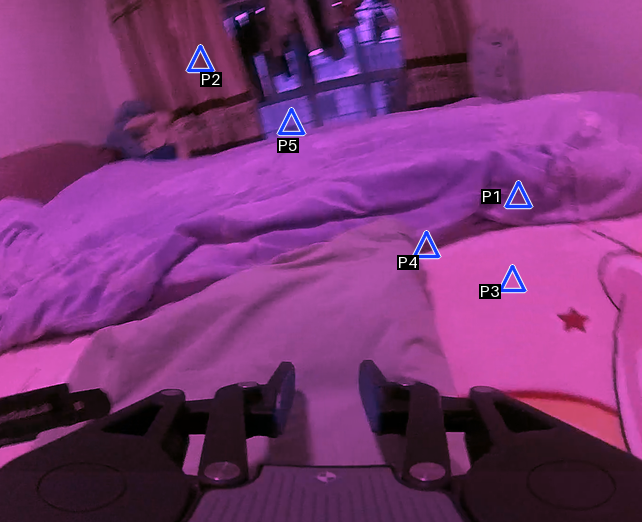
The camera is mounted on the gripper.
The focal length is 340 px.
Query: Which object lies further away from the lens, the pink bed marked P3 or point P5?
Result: Point P5
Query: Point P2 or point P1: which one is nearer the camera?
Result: Point P1
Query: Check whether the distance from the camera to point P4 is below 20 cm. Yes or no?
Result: No
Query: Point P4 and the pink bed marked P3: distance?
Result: 11 cm
